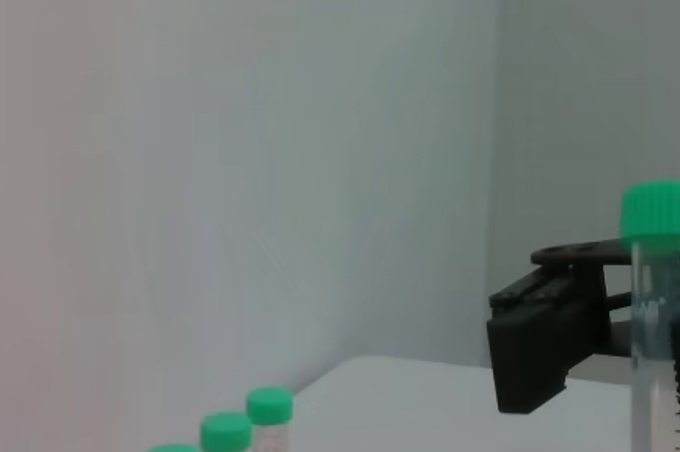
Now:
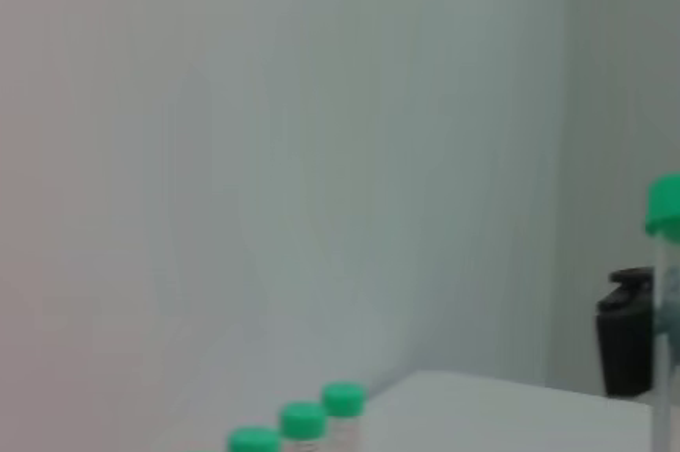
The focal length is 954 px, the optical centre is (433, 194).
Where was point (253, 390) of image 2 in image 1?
[171, 397]
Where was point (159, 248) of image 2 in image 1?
[58, 256]
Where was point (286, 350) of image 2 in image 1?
[205, 352]
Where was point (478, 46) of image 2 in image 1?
[396, 22]
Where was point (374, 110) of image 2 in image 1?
[290, 94]
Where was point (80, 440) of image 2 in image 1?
out of view
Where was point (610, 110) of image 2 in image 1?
[532, 83]
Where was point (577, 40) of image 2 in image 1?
[497, 11]
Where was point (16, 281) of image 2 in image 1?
out of view
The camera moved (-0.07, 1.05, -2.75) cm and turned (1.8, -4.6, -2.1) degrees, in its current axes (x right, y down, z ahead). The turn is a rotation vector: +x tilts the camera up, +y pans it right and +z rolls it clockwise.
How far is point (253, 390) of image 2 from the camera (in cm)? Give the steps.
In image 1: (171, 397)
Lens distortion: small
Without the rotation = (171, 397) rotated by (-1.8, 4.6, 2.1) degrees = (243, 416)
Disparity in y = 416 - 390 = 26 px
Pixels from centre = 416 - 194 = 222 px
Depth = (focal length × move down - pixels from centre × move ahead) / disparity = (954 × 1.05 - 222 × (-2.75)) / 26 = (1001.7 - (-610.5)) / 26 = 1612.2 / 26 = 62.0 cm
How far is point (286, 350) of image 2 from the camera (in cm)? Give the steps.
In image 1: (205, 352)
Lens distortion: small
Without the rotation = (205, 352) rotated by (-1.8, 4.6, 2.1) degrees = (277, 373)
Disparity in y = 373 - 350 = 23 px
Pixels from centre = 373 - 194 = 179 px
Depth = (focal length × move down - pixels from centre × move ahead) / disparity = (954 × 1.05 - 179 × (-2.75)) / 23 = (1001.7 - (-492.25)) / 23 = 1493.95 / 23 = 65.0 cm
